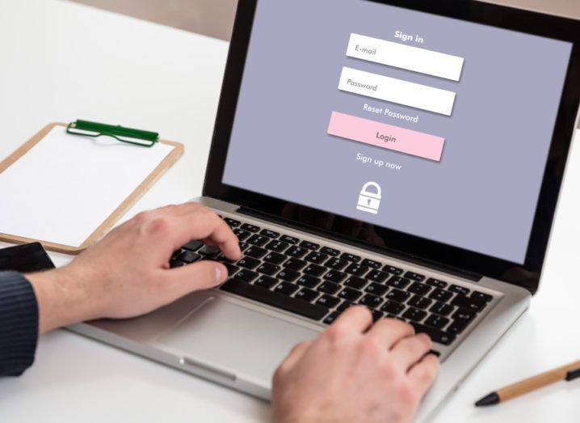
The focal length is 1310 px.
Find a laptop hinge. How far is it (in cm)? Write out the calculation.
Location: (362, 245)
Edge pixels: (238, 209), (481, 277)
Span in the image = √((481 - 238)² + (277 - 209)²) = 252 px
Actual span ≈ 21.7 cm
Depth = focal length · actual span / span in the image = 1310 · 21.7 / 252 = 112.8 cm
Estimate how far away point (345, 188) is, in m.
1.150
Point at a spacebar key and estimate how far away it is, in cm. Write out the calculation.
Location: (275, 299)
Edge pixels: (222, 285), (325, 315)
Span in the image = √((325 - 222)² + (315 - 285)²) = 107 px
Actual span ≈ 8.7 cm
Depth = focal length · actual span / span in the image = 1310 · 8.7 / 107 = 106.5 cm
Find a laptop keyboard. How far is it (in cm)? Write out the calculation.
Location: (337, 283)
Edge pixels: (177, 251), (480, 312)
Span in the image = √((480 - 177)² + (312 - 251)²) = 309 px
Actual span ≈ 25.5 cm
Depth = focal length · actual span / span in the image = 1310 · 25.5 / 309 = 108.1 cm
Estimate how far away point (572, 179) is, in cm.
132.2
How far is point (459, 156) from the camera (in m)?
1.107
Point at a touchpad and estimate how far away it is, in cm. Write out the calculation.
Location: (236, 337)
Edge pixels: (161, 336), (315, 337)
Span in the image = √((315 - 161)² + (337 - 336)²) = 154 px
Actual span ≈ 11.9 cm
Depth = focal length · actual span / span in the image = 1310 · 11.9 / 154 = 101.2 cm
